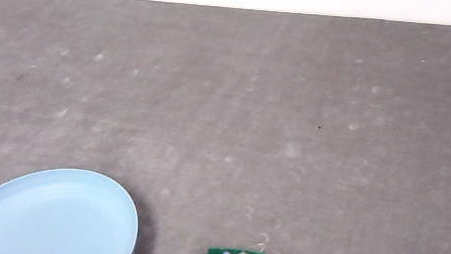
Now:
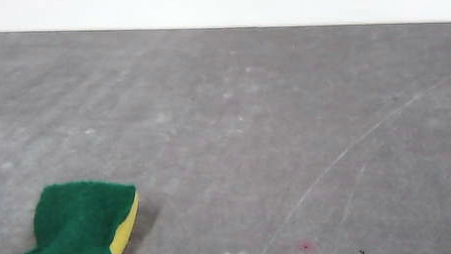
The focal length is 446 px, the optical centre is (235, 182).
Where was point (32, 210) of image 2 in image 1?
[191, 250]
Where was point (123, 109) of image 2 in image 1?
[256, 133]
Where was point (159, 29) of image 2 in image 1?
[283, 11]
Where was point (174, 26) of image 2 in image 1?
[299, 9]
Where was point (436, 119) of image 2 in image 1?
out of view
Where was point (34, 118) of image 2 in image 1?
[179, 134]
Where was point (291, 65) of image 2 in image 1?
[419, 90]
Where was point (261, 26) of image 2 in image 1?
[389, 19]
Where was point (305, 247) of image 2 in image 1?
out of view
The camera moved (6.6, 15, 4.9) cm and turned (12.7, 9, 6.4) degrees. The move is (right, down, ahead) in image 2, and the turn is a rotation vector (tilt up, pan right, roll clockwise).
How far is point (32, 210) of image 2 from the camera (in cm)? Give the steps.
Same point in image 1: (191, 250)
Lens distortion: small
Corrected for the turn = (191, 250) rotated by (-12.7, -9, -6.4) degrees = (128, 369)
Disparity in y = 369 - 210 = 159 px
Pixels from centre = 369 - 182 = 187 px
Depth = (focal length × move down - pixels from centre × move ahead) / disparity = (446 × 15 - 187 × 4.9) / 159 = (6690 - 916.3) / 159 = 5773.7 / 159 = 36.3 cm
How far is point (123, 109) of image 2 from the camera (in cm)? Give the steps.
Same point in image 1: (256, 133)
Lens distortion: small
Corrected for the turn = (256, 133) rotated by (-12.7, -9, -6.4) degrees = (186, 234)
Disparity in y = 234 - 109 = 125 px
Pixels from centre = 234 - 182 = 52 px
Depth = (focal length × move down - pixels from centre × move ahead) / disparity = (446 × 15 - 52 × 4.9) / 125 = (6690 - 254.8) / 125 = 6435.2 / 125 = 51.5 cm
